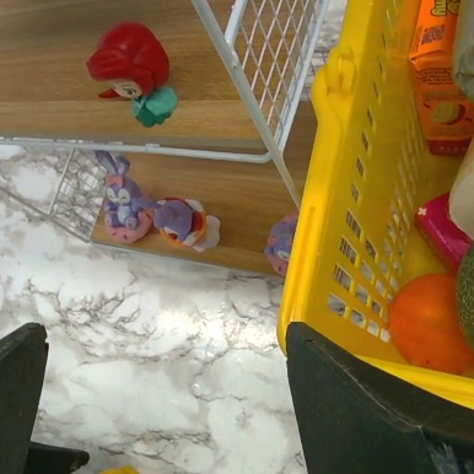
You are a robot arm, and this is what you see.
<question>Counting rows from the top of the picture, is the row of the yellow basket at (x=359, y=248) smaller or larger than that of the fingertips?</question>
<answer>Smaller</answer>
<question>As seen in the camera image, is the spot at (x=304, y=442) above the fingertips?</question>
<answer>No</answer>
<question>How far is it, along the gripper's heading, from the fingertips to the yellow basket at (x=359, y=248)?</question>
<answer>10.3 cm</answer>
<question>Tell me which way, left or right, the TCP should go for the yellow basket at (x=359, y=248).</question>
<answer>Right</answer>
